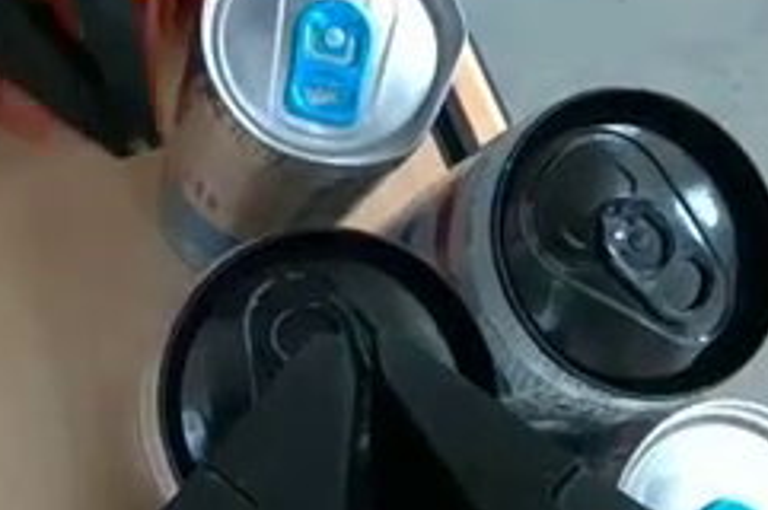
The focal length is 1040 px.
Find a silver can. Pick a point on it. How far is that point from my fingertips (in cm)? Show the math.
Where the fingertips would meet: pixel (376, 387), depth ≈ 10.9 cm
Silver can: pixel (329, 43), depth ≈ 19.5 cm
Ahead = object depth - fingertip depth = 19.5 - 10.9 = 8.6 cm
Right of the fingertips ≈ 0.0 cm
Down from the fingertips ≈ -5.0 cm
Straight-line distance = √(ahead² + right² + down²) = √(8.6² + 0.0² + (-5.0)²) = 9.9 cm
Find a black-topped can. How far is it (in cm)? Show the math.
Position in the image: (597, 231)
Edges: (523, 128), (703, 388)
Apparent span = √((703 - 523)² + (388 - 128)²) = 316 px
True span ≈ 5.2 cm
Distance from the camera = focal length × true span / apparent span = 1040 × 5.2 / 316 = 17.1 cm
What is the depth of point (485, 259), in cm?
17.0
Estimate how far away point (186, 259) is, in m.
0.31
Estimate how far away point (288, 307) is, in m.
0.16
